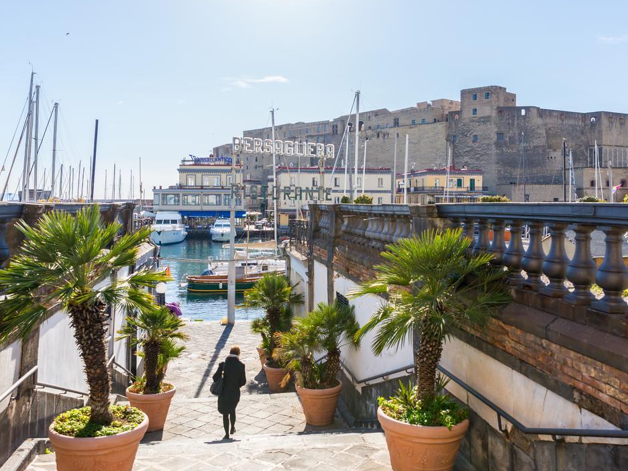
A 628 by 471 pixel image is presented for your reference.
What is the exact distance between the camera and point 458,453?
530 centimetres

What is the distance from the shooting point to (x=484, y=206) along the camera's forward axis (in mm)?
4787

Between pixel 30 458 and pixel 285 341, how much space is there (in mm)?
4295

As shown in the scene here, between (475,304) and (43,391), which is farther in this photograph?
(43,391)

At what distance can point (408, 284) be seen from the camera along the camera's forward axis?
462 cm

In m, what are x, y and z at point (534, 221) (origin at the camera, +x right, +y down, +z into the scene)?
(1.70, -0.11, 4.18)

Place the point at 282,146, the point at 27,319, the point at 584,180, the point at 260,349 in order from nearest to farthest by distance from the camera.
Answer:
1. the point at 27,319
2. the point at 260,349
3. the point at 282,146
4. the point at 584,180

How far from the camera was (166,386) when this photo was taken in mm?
8624

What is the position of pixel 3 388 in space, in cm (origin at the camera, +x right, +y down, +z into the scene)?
(-282, 138, 489)

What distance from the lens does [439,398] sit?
4831 mm

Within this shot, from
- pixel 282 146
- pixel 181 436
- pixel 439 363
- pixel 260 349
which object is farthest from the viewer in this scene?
pixel 282 146

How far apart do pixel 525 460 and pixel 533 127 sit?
7630cm

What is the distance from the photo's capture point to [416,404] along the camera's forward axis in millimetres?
4784

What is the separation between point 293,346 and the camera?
8.78 m

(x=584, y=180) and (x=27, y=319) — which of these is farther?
(x=584, y=180)

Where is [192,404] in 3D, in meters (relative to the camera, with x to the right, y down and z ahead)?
(-2.24, 3.12, 10.00)

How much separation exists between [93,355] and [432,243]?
10.0 feet

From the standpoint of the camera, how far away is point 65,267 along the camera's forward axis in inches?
174

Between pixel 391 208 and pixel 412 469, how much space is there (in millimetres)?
3603

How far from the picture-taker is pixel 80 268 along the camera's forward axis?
4404mm

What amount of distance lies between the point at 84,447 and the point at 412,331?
11.9 feet

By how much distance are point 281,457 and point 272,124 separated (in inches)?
1350

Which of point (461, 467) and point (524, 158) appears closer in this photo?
point (461, 467)
